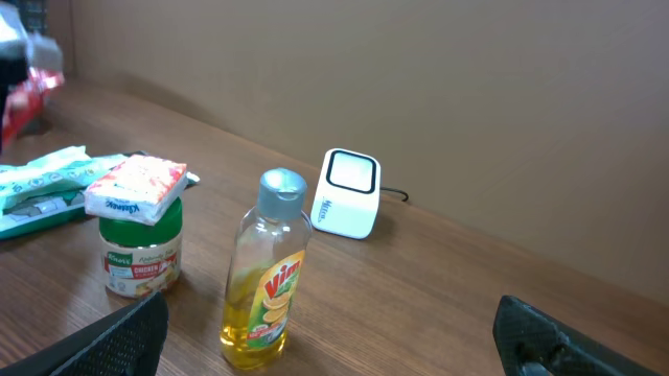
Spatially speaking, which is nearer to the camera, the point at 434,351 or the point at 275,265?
the point at 275,265

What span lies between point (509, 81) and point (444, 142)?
0.132m

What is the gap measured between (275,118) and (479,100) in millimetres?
386

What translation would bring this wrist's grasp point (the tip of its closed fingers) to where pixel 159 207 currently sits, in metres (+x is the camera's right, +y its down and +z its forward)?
(-0.137, -0.019, 0.175)

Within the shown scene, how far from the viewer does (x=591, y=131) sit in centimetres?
49.0

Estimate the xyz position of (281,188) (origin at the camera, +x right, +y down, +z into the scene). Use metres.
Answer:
(-0.032, 0.001, 0.217)

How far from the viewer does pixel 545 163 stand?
0.527m

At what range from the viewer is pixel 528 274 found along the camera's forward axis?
0.509 m

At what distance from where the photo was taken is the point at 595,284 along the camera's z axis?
528 mm

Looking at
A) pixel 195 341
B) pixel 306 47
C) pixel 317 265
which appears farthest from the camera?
pixel 306 47

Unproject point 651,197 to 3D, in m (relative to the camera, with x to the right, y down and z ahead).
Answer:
(0.465, 0.016, 0.487)

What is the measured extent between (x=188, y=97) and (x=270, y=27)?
269 millimetres

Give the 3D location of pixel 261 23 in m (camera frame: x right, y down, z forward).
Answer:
(-0.132, -0.313, 0.645)

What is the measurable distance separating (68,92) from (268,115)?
45.4 centimetres

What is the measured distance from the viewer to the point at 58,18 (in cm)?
81.7

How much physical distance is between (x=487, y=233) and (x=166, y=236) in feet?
1.711

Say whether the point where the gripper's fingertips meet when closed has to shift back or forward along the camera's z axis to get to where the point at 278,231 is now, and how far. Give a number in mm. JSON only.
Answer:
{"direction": "forward", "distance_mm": 132}

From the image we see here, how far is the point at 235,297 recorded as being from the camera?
24.7 centimetres

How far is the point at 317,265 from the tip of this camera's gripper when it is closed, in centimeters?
32.4

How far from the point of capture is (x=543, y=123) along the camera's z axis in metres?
0.511

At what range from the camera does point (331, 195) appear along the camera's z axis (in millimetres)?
462

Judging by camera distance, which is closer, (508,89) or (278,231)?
(278,231)

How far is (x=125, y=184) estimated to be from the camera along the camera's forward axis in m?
0.271

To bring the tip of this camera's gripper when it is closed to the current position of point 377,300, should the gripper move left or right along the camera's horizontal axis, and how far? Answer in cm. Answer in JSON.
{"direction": "right", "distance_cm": 5.3}

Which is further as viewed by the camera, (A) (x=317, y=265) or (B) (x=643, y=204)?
(B) (x=643, y=204)

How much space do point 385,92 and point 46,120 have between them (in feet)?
1.962

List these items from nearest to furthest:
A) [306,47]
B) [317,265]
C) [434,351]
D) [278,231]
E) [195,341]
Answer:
[278,231] → [195,341] → [434,351] → [317,265] → [306,47]
